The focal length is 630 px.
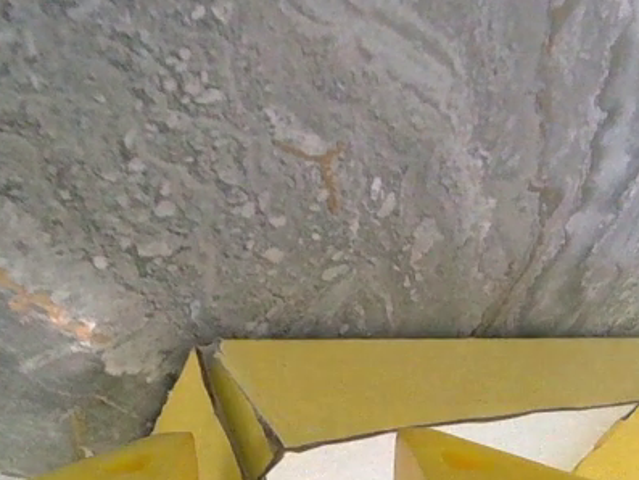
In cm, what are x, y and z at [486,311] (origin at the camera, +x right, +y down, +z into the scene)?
(4.2, 1.8, 16.3)

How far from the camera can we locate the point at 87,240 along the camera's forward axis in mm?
96

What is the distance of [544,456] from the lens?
0.787 ft

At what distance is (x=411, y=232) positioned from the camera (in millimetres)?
131

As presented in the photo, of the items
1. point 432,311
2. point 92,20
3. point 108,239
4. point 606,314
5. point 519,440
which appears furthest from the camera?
point 519,440

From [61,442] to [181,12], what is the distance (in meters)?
0.085

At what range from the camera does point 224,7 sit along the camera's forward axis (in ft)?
0.276

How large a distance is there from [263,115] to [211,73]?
0.038 feet

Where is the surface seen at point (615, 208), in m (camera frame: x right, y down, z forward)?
(0.074, -0.008, 0.162)

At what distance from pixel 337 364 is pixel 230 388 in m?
0.023

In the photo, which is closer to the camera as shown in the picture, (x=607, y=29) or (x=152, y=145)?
(x=152, y=145)

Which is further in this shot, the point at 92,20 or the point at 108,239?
the point at 108,239

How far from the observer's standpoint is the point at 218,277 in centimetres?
11.3

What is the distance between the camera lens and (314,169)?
109mm

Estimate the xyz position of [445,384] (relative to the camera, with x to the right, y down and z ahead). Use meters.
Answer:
(0.026, 0.030, 0.133)

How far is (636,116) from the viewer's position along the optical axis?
0.142m

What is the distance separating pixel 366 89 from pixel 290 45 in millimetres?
17

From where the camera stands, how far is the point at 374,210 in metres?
0.122

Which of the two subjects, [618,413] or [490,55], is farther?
[618,413]

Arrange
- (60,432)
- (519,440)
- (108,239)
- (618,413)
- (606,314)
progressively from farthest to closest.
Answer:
(618,413) > (519,440) > (606,314) > (60,432) > (108,239)

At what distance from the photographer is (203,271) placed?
0.363 ft

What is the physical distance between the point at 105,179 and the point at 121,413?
54mm

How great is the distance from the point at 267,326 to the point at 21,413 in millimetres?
48
